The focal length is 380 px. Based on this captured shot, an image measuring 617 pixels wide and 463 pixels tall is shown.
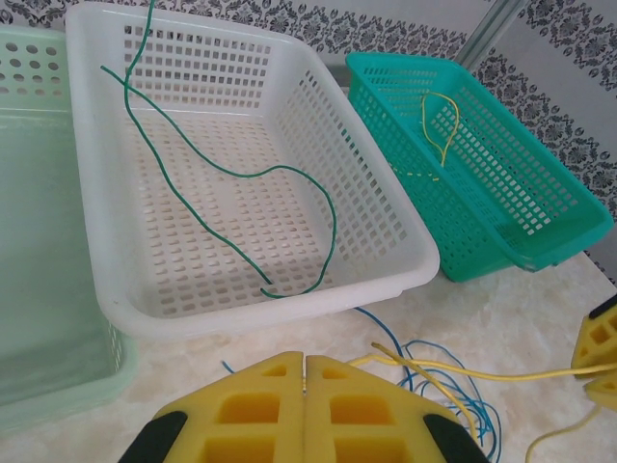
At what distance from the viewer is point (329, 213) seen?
418mm

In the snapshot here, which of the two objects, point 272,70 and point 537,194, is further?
point 537,194

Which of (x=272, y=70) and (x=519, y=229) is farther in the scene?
(x=519, y=229)

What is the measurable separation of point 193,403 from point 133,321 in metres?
0.154

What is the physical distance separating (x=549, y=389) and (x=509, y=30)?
2.177 ft

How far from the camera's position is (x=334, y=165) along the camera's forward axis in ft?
1.361

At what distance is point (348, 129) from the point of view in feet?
1.316

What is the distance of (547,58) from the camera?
0.688 m

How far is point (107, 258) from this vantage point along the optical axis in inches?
8.59

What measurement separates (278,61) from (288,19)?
132 mm

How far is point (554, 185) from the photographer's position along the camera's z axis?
536mm

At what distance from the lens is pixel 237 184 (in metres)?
0.423

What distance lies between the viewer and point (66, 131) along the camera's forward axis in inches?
15.20

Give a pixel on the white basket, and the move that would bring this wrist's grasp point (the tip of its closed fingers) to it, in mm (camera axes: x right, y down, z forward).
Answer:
(193, 29), offset (-118, -255, 311)

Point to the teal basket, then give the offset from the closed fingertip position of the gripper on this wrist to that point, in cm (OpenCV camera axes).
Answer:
[540, 207], offset (34.9, -7.4, 45.8)

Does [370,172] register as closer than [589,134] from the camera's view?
Yes

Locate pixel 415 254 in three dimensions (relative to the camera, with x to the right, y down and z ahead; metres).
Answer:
(0.098, 0.017, 0.328)

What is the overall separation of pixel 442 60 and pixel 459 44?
230 mm

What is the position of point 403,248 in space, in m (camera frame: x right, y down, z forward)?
(0.091, 0.012, 0.342)
